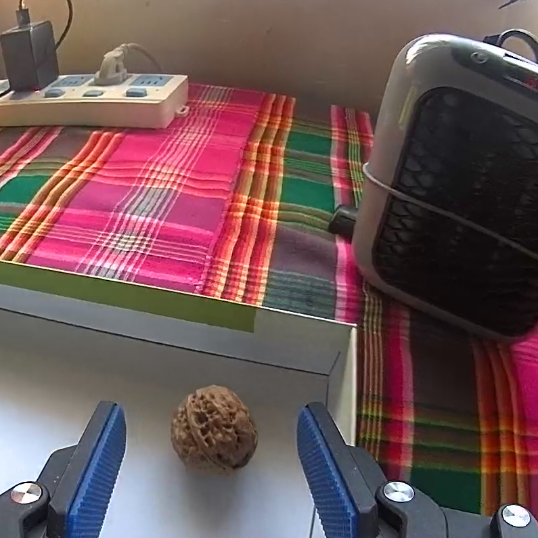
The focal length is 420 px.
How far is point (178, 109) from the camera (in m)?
0.338
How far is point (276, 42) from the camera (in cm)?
37.8
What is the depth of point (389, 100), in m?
0.148
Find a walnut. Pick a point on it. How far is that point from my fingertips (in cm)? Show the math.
Where the fingertips would meet: at (210, 422), depth ≈ 12.9 cm
Walnut: at (213, 428), depth ≈ 12.9 cm
Ahead = object depth - fingertip depth = 12.9 - 12.9 = 0.0 cm
Right of the fingertips ≈ 0.1 cm
Down from the fingertips ≈ 0.2 cm
Distance = sqrt(ahead^2 + right^2 + down^2) = sqrt(0.0^2 + 0.1^2 + 0.2^2) = 0.2 cm
